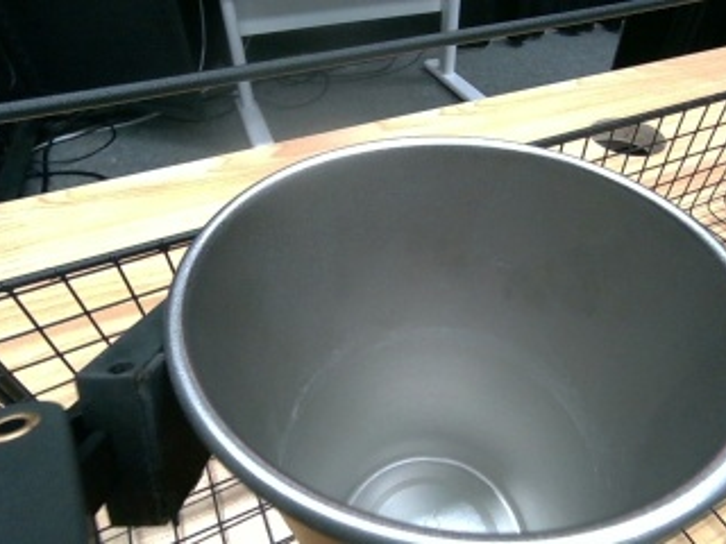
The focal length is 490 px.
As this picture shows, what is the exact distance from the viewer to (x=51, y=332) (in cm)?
22.1

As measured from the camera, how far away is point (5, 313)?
0.746ft

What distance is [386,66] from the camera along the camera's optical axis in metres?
1.871

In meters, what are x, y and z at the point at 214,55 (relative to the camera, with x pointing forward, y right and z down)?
(1.797, -0.529, -0.777)

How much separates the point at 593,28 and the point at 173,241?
99.43 inches

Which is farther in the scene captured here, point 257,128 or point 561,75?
point 561,75

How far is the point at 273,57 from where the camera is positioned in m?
1.941

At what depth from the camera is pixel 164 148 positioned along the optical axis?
1532 mm

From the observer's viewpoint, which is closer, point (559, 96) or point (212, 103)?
point (559, 96)

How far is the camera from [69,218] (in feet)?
0.903

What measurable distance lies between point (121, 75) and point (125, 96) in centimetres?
155.2

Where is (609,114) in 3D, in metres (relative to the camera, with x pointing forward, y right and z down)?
(0.339, 0.176, -0.113)

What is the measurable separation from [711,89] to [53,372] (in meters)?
0.461

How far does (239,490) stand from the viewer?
6.49 inches

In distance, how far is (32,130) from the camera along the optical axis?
150.8 centimetres

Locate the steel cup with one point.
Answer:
(470,350)

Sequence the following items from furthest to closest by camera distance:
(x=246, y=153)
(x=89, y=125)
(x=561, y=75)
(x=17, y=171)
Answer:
(x=561, y=75) > (x=89, y=125) > (x=17, y=171) > (x=246, y=153)

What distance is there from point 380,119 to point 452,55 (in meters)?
0.392
